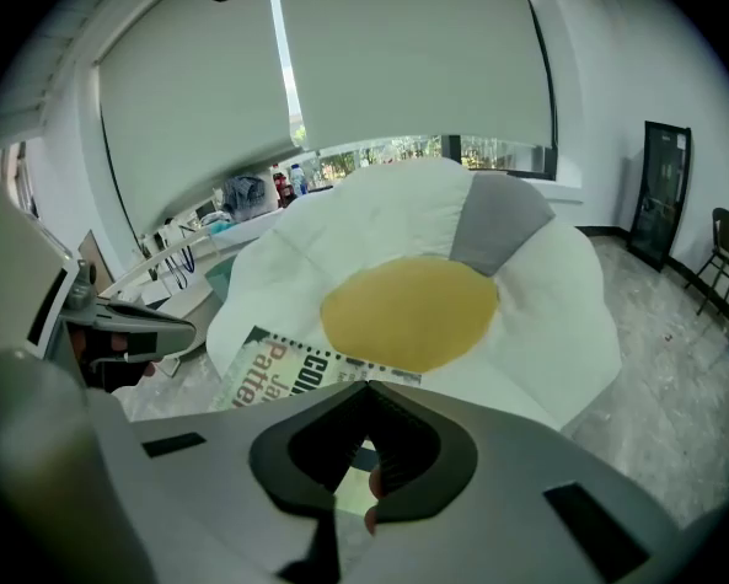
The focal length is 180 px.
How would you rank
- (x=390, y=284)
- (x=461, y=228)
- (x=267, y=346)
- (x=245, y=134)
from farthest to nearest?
(x=245, y=134) > (x=461, y=228) > (x=390, y=284) > (x=267, y=346)

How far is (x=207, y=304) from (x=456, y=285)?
3.036 feet

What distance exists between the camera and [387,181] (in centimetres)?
52.9

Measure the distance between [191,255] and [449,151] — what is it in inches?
65.89

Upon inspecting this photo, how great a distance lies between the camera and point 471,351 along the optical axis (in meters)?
0.248

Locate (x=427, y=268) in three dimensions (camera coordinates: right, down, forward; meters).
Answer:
(0.152, -0.056, 0.431)

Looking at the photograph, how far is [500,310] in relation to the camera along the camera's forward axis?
28.7 cm

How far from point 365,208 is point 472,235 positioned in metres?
0.319

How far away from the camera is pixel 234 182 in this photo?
2.661 ft

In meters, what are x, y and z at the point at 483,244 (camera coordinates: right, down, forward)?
(0.310, -0.124, 0.424)

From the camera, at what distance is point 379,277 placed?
44.0 cm

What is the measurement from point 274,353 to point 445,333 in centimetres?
25.8

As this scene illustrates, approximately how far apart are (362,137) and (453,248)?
803 millimetres

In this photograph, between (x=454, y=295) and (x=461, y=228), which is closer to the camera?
(x=454, y=295)

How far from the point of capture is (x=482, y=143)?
927 mm

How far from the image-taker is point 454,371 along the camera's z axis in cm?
23.0

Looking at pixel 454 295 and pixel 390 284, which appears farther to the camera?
pixel 390 284

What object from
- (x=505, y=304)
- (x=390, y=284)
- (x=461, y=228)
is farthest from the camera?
(x=461, y=228)

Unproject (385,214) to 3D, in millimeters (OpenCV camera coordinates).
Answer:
(63, -233, 528)

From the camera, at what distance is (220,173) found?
2.600 feet

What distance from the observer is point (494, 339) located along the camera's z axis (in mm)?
245

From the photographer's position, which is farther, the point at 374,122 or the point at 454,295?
the point at 374,122

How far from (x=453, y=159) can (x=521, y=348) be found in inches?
45.82
